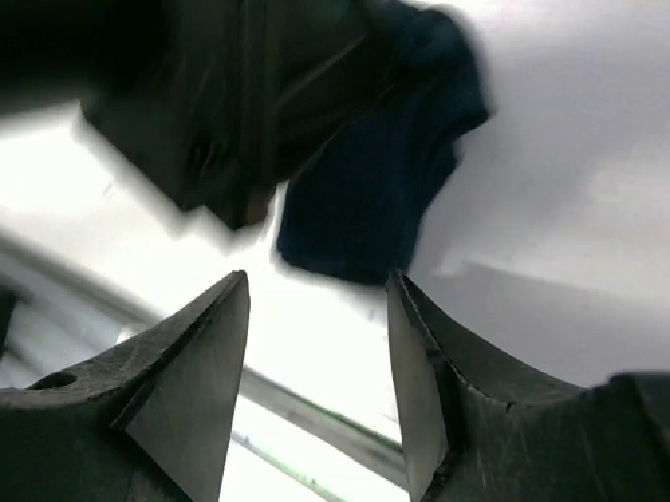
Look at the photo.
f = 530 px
Q: Checking: how far is pixel (457, 249) from my camera right now in mm? Use a full sentence.
A: The depth of pixel (457, 249) is 165 millimetres.
Q: Of pixel (237, 154) and pixel (425, 201), which sits deeper in the scene? Use a full sentence.
A: From the camera's viewpoint, the farther of pixel (237, 154) and pixel (425, 201) is pixel (425, 201).
Q: is pixel (532, 362) behind pixel (169, 478) depth-wise
A: Yes.
Q: Say the depth of pixel (188, 311). (in mm) Use a full sentence.
A: Pixel (188, 311) lies at roughly 116 millimetres from the camera.
Q: So how far is pixel (169, 478) from pixel (237, 154) in mm? Use a full sentence.
A: The distance separating pixel (169, 478) and pixel (237, 154) is roughly 56 millimetres.
Q: Based on this photo, what's the distance between pixel (532, 362) and pixel (425, 201) in mm? Use a full sentence.
A: Pixel (425, 201) lies at a distance from pixel (532, 362) of about 57 millimetres.
